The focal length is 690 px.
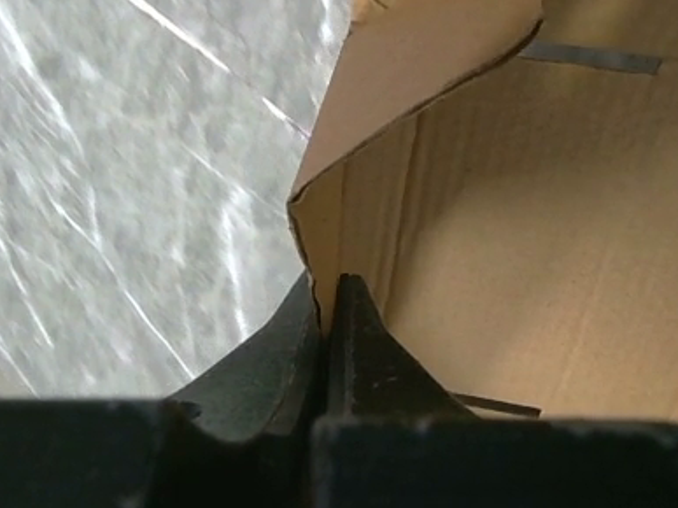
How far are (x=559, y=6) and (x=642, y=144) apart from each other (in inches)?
1.35

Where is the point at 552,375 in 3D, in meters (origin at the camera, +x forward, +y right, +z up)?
(0.186, 0.058, -0.033)

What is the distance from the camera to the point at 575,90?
0.444 ft

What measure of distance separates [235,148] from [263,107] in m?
0.020

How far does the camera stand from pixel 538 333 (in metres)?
0.179

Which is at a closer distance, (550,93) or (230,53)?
(550,93)

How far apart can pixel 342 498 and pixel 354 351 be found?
2.61 inches

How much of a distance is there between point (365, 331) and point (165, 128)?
0.157 metres

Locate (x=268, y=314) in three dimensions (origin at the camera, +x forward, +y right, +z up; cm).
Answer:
(25.4, -2.5, -2.2)

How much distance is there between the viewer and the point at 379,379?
8.9 cm

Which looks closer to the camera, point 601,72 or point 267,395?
point 267,395

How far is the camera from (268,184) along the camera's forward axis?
22.6 cm

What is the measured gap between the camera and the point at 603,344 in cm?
17.4

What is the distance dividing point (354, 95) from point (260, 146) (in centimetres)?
11.8

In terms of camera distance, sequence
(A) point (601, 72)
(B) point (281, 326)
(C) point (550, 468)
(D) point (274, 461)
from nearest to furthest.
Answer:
(C) point (550, 468) → (D) point (274, 461) → (B) point (281, 326) → (A) point (601, 72)

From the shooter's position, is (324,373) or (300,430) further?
(324,373)

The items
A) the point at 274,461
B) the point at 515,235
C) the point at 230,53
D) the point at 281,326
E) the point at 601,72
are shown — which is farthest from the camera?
the point at 230,53

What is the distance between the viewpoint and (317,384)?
0.306 feet

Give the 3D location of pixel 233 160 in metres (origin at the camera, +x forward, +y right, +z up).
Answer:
(0.229, -0.035, 0.031)

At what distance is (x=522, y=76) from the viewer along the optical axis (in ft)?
0.448

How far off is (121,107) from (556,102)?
0.538 feet

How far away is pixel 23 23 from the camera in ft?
0.825

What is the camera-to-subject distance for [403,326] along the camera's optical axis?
183 millimetres
